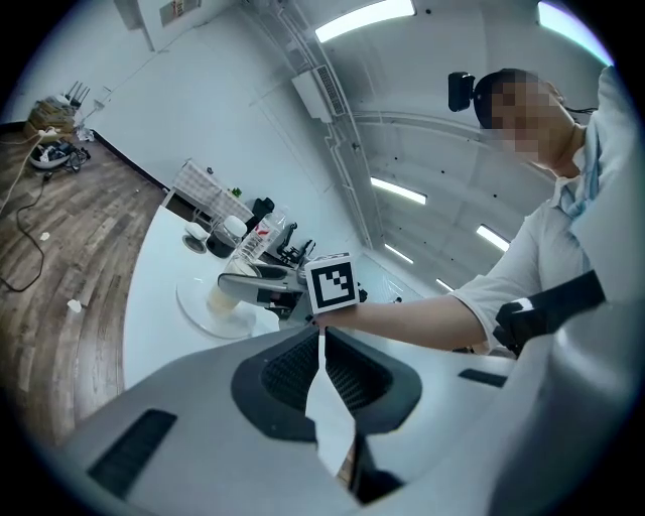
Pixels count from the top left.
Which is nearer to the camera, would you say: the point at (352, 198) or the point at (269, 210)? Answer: point at (269, 210)
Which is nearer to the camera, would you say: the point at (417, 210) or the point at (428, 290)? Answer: point at (417, 210)
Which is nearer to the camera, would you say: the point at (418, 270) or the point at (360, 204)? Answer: point at (360, 204)
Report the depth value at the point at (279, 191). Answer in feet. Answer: 9.9
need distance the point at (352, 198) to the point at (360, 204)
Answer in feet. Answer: 1.0
